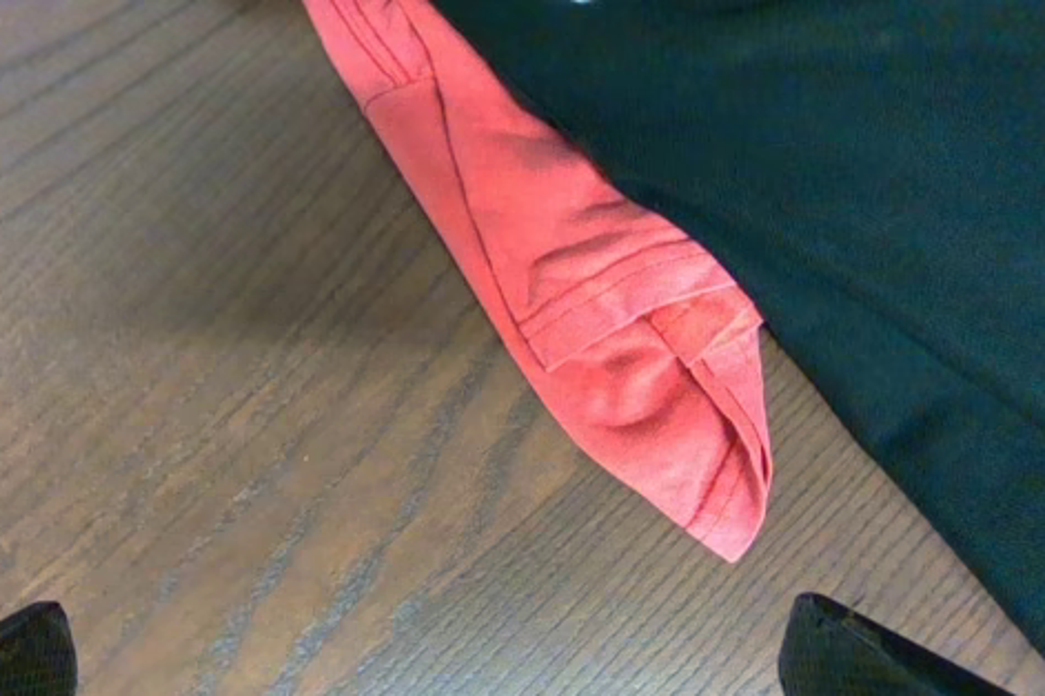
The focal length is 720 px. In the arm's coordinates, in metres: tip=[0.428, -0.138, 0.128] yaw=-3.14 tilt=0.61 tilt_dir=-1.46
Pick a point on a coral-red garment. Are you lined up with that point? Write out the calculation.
Coral-red garment: at (622, 318)
Spot straight below the gripper: (453, 580)
Error right in the image ≈ 0.050 m
Error up in the image ≈ 0.078 m
Image right, in the arm's axes = (cos(yaw), sin(yaw)) = (cos(-3.14), sin(-3.14)) = (-1.000, -0.002)
Image up, in the arm's axes = (-sin(yaw), cos(yaw)) = (0.002, -1.000)
Move = error right × image right + error up × image up = 0.050 × (-1.000, -0.002) + 0.078 × (0.002, -1.000) = (-0.050, -0.078) m
Target = tip + move = (0.428, -0.138) + (-0.050, -0.078) = (0.378, -0.216) m
Distance to move = √((-0.050)² + (-0.078)²) = 0.093 m
Lined up (within 0.02 m)? 0.093 ≥ 0.02, so no
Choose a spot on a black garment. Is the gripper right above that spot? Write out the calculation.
Black garment: at (884, 142)
Spot straight below the gripper: (453, 580)
Error right in the image ≈ 0.137 m
Error up in the image ≈ 0.138 m
Image right, in the arm's axes = (cos(yaw), sin(yaw)) = (cos(-3.14), sin(-3.14)) = (-1.000, -0.002)
Image up, in the arm's axes = (-sin(yaw), cos(yaw)) = (0.002, -1.000)
Move = error right × image right + error up × image up = 0.137 × (-1.000, -0.002) + 0.138 × (0.002, -1.000) = (-0.137, -0.138) m
Target = tip + move = (0.428, -0.138) + (-0.137, -0.138) = (0.291, -0.276) m
Distance to move = √((-0.137)² + (-0.138)²) = 0.194 m
Lined up (within 0.02 m)? 0.194 ≥ 0.02, so no
